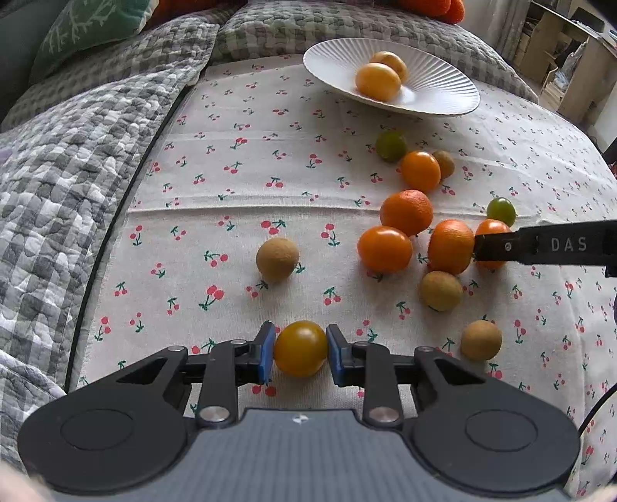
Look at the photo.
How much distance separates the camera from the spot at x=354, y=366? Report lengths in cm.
9.9 cm
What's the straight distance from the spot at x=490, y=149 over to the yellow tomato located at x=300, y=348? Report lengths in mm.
300 mm
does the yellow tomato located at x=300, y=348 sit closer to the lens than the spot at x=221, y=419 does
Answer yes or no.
no
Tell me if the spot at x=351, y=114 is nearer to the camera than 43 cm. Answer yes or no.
yes
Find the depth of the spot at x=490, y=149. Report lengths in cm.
25.3 cm
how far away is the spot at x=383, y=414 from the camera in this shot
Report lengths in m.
0.061 m
